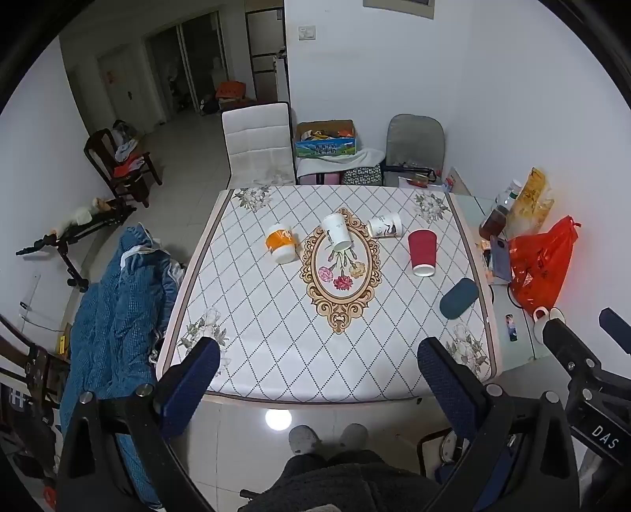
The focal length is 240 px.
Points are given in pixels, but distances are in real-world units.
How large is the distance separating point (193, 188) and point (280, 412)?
2131 millimetres

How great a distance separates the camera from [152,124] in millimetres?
3308

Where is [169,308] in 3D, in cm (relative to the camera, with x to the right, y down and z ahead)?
(-70.6, 18.9, 98.5)

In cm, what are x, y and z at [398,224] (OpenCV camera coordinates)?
(23.2, -12.8, 66.2)

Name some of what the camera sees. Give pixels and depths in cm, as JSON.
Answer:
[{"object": "white chair", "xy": [258, 143], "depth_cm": 128.6}, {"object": "grey chair", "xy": [414, 147], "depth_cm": 131.8}, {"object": "desk", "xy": [275, 335], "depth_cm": 55.1}]

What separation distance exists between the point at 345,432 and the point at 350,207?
40.44 inches

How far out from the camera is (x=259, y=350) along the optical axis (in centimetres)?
52.9

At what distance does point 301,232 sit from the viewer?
72.5 centimetres

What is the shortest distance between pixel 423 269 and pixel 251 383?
1.687ft

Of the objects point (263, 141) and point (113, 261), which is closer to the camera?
point (113, 261)

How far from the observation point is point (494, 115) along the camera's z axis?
724mm

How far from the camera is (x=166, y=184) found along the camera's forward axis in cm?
217.3

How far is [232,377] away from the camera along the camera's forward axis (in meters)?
0.491

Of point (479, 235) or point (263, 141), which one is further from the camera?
point (263, 141)

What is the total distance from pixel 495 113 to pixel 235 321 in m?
1.340

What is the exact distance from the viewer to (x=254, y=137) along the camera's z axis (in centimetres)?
125.4

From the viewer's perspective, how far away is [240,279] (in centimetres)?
63.5
